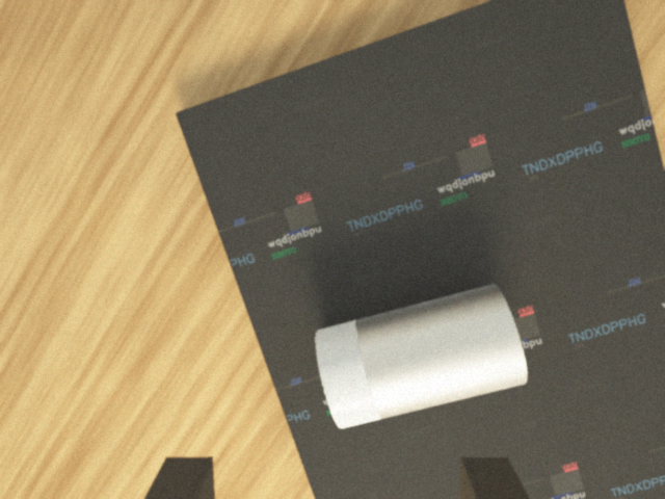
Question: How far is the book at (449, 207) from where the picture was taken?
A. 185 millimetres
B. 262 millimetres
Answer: A

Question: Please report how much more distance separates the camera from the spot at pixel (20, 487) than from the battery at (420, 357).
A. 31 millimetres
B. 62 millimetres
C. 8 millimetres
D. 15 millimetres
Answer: B

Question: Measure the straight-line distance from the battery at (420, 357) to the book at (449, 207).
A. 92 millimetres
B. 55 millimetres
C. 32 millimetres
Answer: B

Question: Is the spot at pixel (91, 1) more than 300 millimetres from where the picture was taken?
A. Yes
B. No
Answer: B

